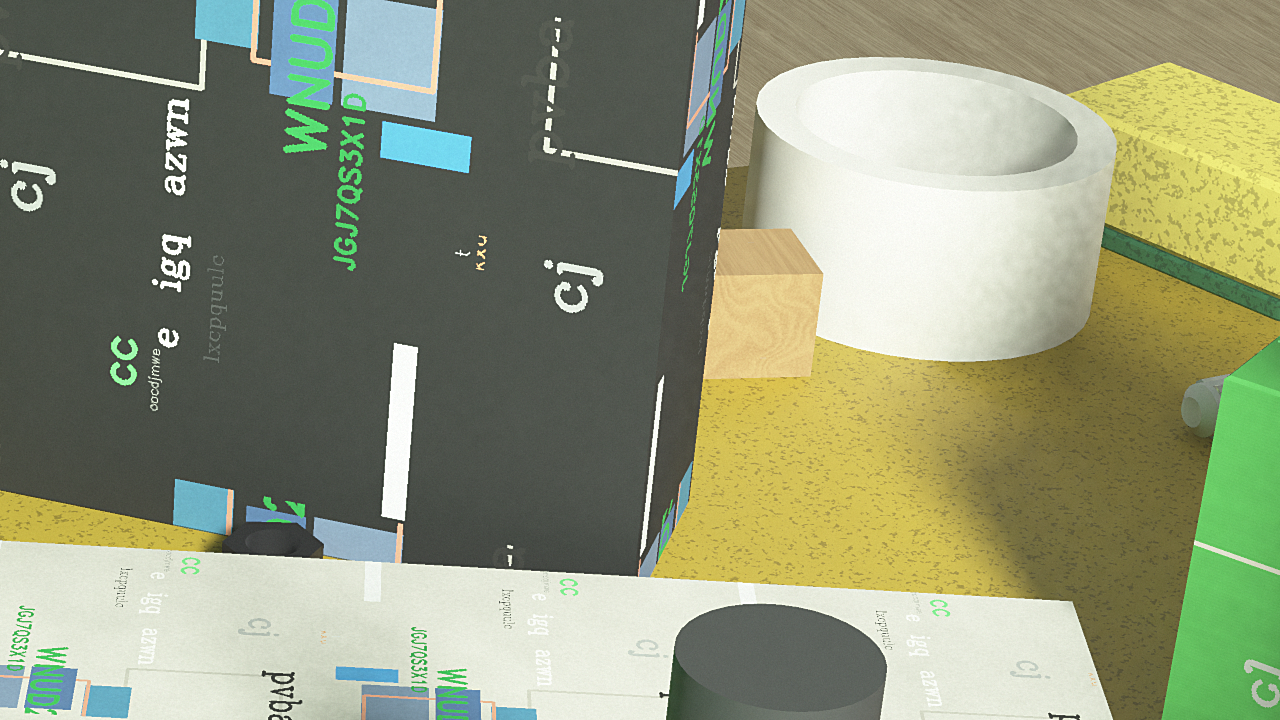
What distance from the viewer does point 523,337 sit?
29.57 inches

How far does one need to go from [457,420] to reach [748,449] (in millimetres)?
114

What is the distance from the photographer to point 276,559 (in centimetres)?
74.9

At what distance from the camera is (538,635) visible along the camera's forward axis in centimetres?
73.1

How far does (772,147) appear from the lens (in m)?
0.919

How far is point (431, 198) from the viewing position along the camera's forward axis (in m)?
0.743

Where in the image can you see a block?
(762, 306)

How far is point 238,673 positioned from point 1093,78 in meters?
3.094

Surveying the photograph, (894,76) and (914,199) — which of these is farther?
(894,76)

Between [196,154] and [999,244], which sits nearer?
[196,154]

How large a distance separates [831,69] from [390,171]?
0.249m

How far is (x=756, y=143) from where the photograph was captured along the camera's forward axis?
0.931 metres

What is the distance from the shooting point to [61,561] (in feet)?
2.427

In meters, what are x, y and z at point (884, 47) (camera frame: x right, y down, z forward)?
(0.262, -0.335, 3.752)

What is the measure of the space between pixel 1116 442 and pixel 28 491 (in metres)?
0.271

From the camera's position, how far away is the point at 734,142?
3.456 m

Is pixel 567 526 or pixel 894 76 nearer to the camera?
pixel 567 526

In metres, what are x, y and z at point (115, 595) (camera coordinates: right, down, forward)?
(-0.109, 0.049, 0.729)
